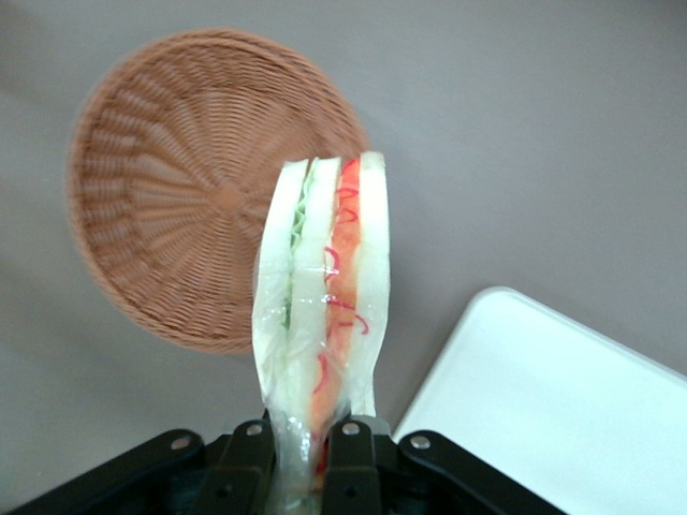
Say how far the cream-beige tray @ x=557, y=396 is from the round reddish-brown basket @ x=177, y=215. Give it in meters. The actual distance between the cream-beige tray @ x=557, y=396 and the round reddish-brown basket @ x=177, y=215 is close to 0.442 meters.
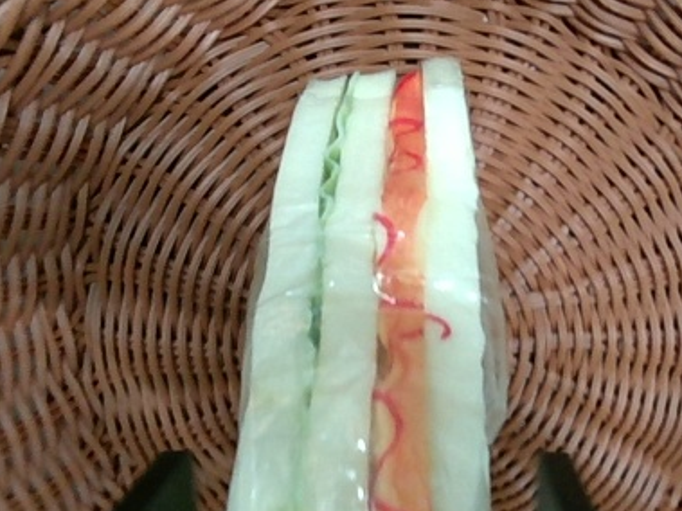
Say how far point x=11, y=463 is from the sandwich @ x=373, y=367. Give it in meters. The actual distance between point x=11, y=463 and the sandwich @ x=373, y=367 is close to 0.142 meters.
